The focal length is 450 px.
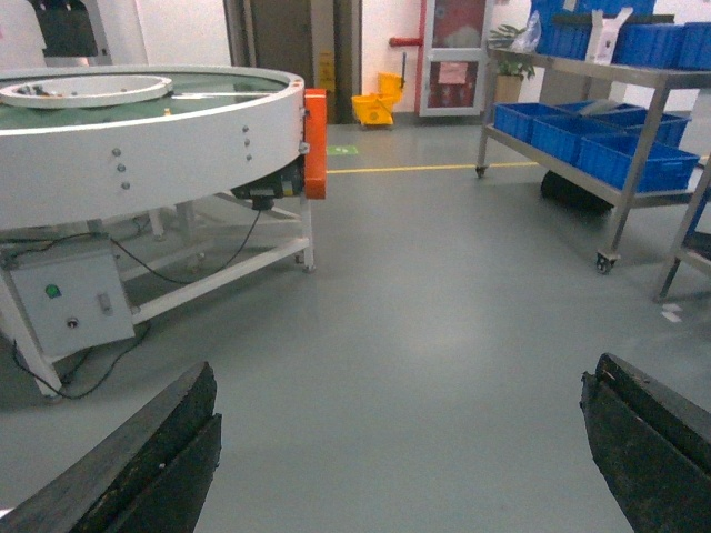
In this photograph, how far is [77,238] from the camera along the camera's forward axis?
54.00 inches

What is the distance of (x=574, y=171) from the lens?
233.6 centimetres

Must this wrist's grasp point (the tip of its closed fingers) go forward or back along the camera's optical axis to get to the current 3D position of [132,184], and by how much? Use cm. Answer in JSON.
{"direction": "forward", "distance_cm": 109.5}

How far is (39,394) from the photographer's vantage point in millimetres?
1461

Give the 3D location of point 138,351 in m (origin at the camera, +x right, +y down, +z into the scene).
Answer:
(-0.842, 0.275, 1.655)

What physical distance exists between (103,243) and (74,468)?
1472 millimetres

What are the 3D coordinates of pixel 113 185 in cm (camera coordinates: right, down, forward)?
(-66.0, -24.0, 117.0)

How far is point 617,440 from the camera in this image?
3.48 inches

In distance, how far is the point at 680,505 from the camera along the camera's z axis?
0.07 m

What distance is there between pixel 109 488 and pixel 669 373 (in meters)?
1.89

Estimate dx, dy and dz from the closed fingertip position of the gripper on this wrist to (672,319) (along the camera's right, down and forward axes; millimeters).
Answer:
(1264, 152, 1752)

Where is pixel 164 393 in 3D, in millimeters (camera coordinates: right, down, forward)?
(-38, 22, 84)

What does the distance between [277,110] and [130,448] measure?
1.58 meters

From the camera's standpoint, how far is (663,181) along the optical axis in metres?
2.04

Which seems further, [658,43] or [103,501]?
[658,43]

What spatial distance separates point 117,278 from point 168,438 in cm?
146.8

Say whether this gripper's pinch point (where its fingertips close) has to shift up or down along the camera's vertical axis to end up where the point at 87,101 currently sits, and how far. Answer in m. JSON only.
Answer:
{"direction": "up", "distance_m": 0.623}

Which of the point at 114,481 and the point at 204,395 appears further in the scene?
the point at 204,395

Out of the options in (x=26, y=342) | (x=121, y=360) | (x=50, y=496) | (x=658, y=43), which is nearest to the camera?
(x=50, y=496)

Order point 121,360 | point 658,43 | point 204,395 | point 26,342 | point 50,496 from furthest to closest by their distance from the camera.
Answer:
1. point 658,43
2. point 121,360
3. point 26,342
4. point 204,395
5. point 50,496

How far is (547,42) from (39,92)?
8.582 feet

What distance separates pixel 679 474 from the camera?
72 millimetres

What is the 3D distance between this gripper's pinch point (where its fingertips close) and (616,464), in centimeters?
5.2

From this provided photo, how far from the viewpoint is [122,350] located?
165.8cm

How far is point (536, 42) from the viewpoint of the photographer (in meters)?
2.70

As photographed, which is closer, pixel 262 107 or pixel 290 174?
pixel 262 107

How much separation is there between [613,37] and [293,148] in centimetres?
175.2
